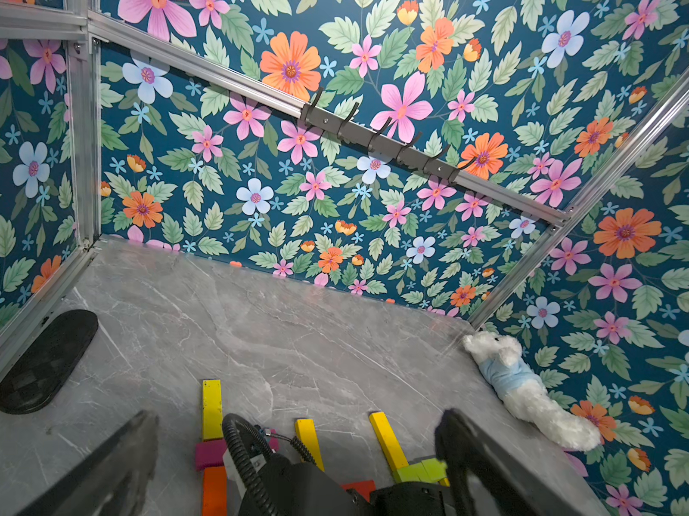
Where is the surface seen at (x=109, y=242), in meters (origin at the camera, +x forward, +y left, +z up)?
(0.589, 0.534, 0.033)

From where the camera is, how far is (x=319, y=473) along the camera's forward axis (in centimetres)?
20.9

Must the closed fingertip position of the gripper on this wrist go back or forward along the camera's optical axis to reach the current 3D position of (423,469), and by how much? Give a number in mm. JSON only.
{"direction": "back", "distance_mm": 24}

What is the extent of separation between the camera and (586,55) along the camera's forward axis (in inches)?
26.47

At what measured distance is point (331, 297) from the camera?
81.0 cm

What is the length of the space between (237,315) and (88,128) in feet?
1.47

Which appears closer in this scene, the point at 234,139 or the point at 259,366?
the point at 259,366

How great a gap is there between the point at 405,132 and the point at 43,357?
0.74m

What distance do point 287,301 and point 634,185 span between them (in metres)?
0.88

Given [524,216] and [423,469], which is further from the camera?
[524,216]

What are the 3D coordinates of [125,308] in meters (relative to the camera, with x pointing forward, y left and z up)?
(0.490, 0.411, -0.088)

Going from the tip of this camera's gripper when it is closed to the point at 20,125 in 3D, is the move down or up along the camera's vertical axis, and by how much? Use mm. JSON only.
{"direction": "up", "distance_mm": 235}

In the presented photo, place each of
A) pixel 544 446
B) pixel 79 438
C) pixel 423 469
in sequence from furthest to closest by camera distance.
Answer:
1. pixel 544 446
2. pixel 79 438
3. pixel 423 469

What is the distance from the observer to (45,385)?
320 mm

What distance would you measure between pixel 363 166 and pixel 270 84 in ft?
0.86

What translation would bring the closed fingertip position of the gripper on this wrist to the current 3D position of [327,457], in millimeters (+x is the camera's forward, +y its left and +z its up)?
(373, 18, -252)

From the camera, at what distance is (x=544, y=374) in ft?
2.91

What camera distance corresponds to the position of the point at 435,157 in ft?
2.35

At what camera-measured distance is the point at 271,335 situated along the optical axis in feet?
1.98

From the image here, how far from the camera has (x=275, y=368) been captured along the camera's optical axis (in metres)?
0.55

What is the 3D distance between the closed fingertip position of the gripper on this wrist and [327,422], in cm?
47.7

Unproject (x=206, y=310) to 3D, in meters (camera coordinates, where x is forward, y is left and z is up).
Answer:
(0.572, 0.292, -0.104)

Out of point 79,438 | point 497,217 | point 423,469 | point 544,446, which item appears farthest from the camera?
point 497,217

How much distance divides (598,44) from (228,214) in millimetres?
848

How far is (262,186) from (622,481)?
1005 millimetres

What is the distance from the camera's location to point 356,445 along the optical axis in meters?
0.51

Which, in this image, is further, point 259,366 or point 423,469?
point 259,366
